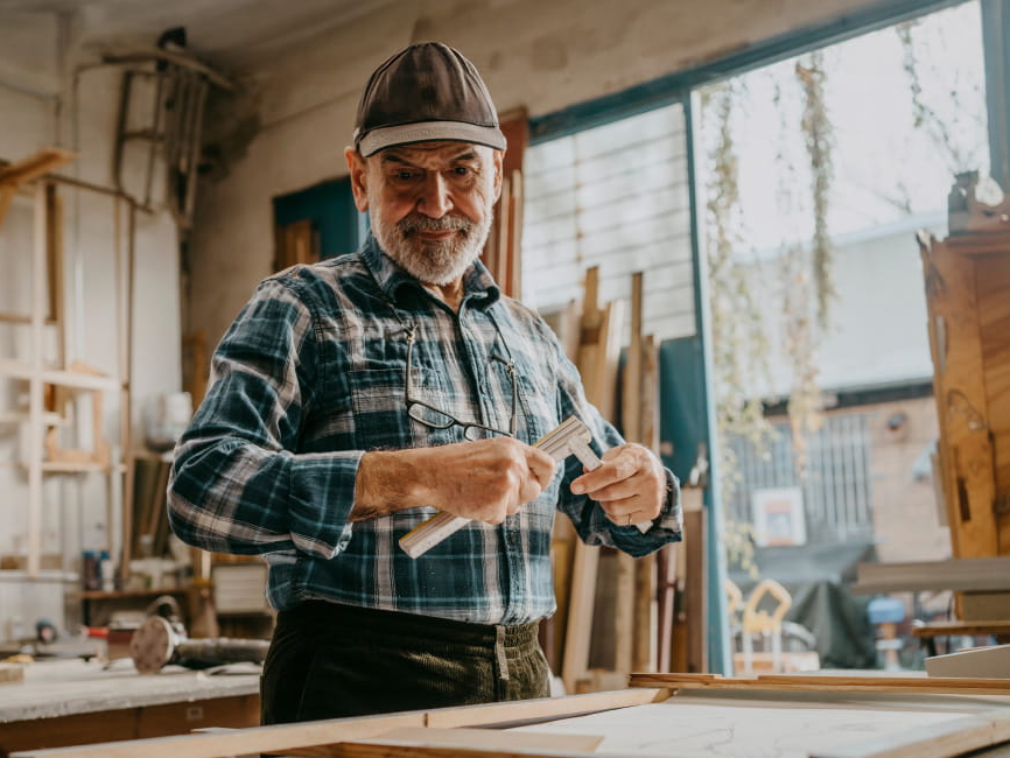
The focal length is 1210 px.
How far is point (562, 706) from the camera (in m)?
1.280
